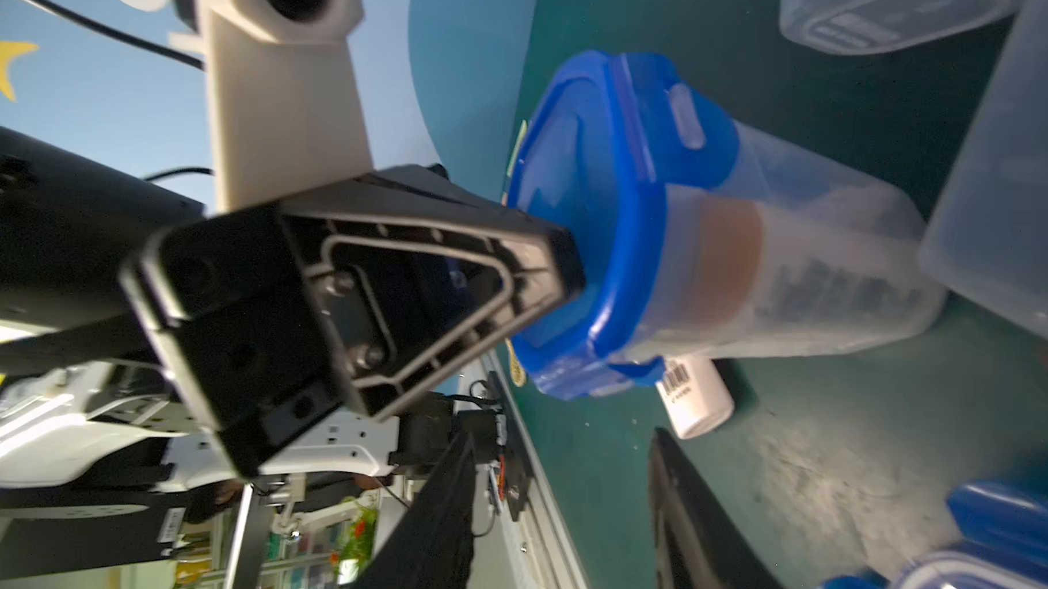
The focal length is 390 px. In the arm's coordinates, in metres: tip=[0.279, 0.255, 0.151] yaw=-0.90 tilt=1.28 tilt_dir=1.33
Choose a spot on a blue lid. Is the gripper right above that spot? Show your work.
Blue lid: at (623, 133)
Going straight down, the gripper lands at: (883, 442)
Error right in the image ≈ 0.038 m, ignoring height (the point only appears left of the landing spot because of the viewpoint)
Error up in the image ≈ 0.064 m
Image right, in the arm's axes = (cos(yaw), sin(yaw)) = (cos(-0.90), sin(-0.90)) = (0.622, -0.783)
Image up, in the arm's axes = (-sin(yaw), cos(yaw)) = (0.783, 0.622)
Move = error right × image right + error up × image up = 0.038 × (0.622, -0.783) + 0.064 × (0.783, 0.622) = (0.074, 0.010) m
Target = tip + move = (0.279, 0.255) + (0.074, 0.010) = (0.353, 0.265) m
Length of the move = √(0.074² + 0.010²) = 0.075 m
Lined up (within 0.02 m)? 0.075 ≥ 0.02, so no
